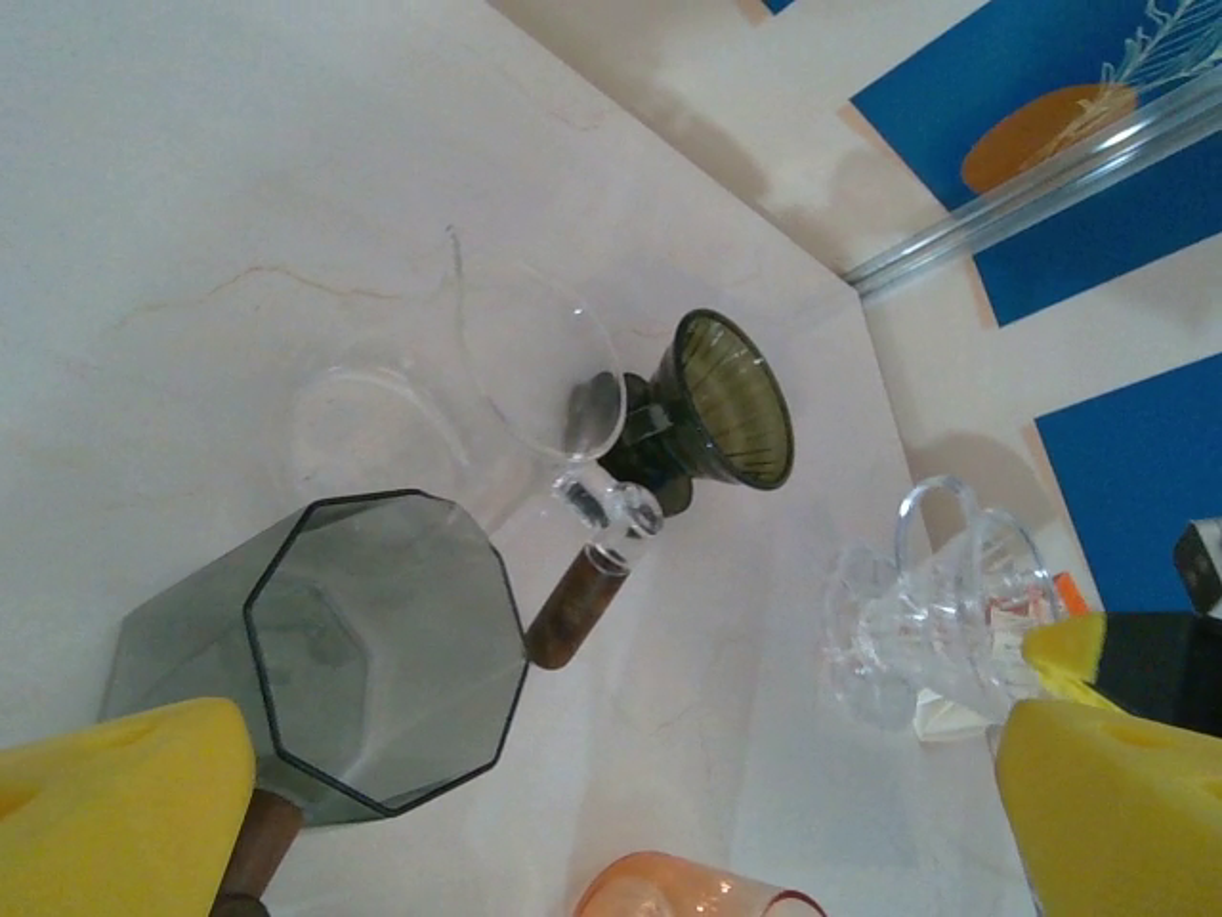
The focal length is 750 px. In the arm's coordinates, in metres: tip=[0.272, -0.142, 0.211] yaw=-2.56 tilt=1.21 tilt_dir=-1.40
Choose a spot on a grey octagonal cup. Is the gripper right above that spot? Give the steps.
Grey octagonal cup: pixel (384, 652)
Where the gripper would land: (108, 854)
Gap right in the image ≈ 0.071 m
Gap up in the image ≈ 0.075 m
Image right, in the arm's axes = (cos(yaw), sin(yaw)) = (cos(-2.56), sin(-2.56)) = (-0.836, -0.549)
Image up, in the arm's axes = (-sin(yaw), cos(yaw)) = (0.549, -0.836)
Move = gap right × image right + gap up × image up = 0.071 × (-0.836, -0.549) + 0.075 × (0.549, -0.836) = (-0.018, -0.102) m
Goal = tip + move = (0.272, -0.142) + (-0.018, -0.102) = (0.254, -0.244) m
Distance to move = √((-0.018)² + (-0.102)²) = 0.104 m
Lined up (within 0.02 m)? 0.104 ≥ 0.02, so no
